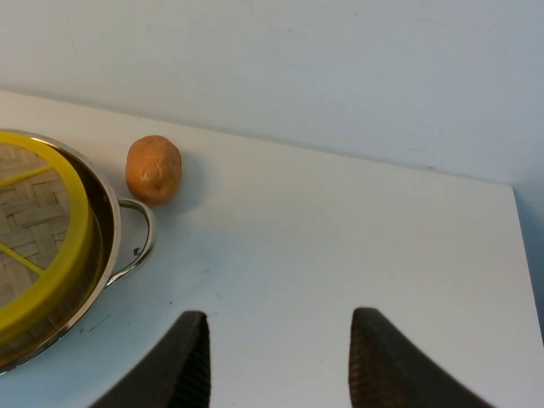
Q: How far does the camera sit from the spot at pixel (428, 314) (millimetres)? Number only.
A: 544
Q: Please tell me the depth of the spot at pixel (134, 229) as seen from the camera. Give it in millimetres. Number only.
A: 564
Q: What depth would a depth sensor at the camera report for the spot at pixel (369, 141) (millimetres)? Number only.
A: 638
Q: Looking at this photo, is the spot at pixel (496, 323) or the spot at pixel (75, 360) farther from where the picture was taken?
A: spot at pixel (496, 323)
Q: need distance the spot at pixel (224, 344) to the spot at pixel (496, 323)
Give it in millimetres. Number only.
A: 288
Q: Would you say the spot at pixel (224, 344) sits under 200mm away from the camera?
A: no
